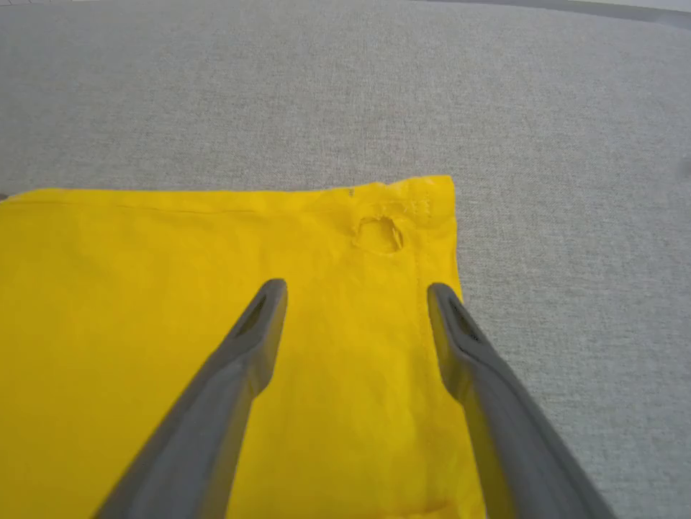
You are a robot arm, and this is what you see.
How far from the camera would you say point (15, 390) is?
121 millimeters

So is point (425, 267) further from the camera than 300 millimeters, would you say? Return a boolean.
False

How far from the camera would you say point (342, 412) is?
119 millimeters

